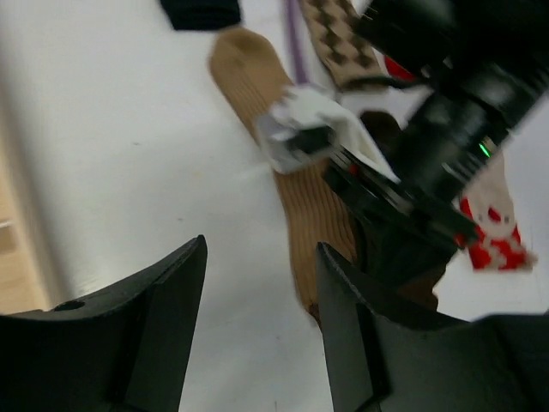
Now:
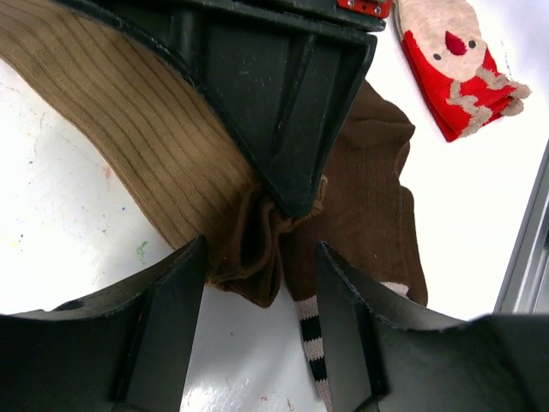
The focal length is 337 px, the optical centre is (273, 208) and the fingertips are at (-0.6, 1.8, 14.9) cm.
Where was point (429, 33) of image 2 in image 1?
[478, 203]
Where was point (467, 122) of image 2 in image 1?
[488, 262]
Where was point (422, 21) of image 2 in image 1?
[475, 195]
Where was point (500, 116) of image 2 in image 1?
[514, 268]
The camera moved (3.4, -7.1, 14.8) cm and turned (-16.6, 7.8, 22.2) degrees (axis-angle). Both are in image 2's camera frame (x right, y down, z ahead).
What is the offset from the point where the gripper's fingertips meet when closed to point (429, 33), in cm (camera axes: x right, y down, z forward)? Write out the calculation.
Match in image 1: (478, 203)
Lens distortion: small
Corrected for the turn = (478, 203) rotated by (16.6, -7.8, -22.2) degrees = (398, 37)
Parallax in x = 398 - 429 = -31 px
Pixels from centre = 398 - 273 = 125 px
Depth = (focal length * move right - pixels from centre * move ahead) / parallax = (337 * 3.4 - 125 * 14.8) / (-31) = (1145.8 - 1850) / (-31) = -704.2 / (-31) = 22.7 cm
Right of the camera ~ 10.6 cm
Down from the camera ~ -12.0 cm
From the fingertips = (right, down, depth) - fingertips = (10.6, -12.0, 22.7) - (-0.6, 1.8, 14.9) = (11.2, -13.8, 7.8) cm
If I closed now, would that point be between the fingertips? no
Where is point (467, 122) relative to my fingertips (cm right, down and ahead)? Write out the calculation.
Match in image 1: (488, 262)
Lens distortion: small
Corrected for the turn = (488, 262) rotated by (16.6, -7.8, -22.2) degrees = (420, 92)
Parallax in x = 420 - 467 = -47 px
Pixels from centre = 420 - 273 = 147 px
Depth = (focal length * move right - pixels from centre * move ahead) / parallax = (337 * 3.4 - 147 * 14.8) / (-47) = (1145.8 - 2175.6) / (-47) = -1029.8 / (-47) = 21.9 cm
Right of the camera ~ 12.8 cm
Down from the camera ~ -5.7 cm
From the fingertips = (right, down, depth) - fingertips = (12.8, -5.7, 21.9) - (-0.6, 1.8, 14.9) = (13.4, -7.5, 7.0) cm
If I closed now, would that point be between the fingertips? no
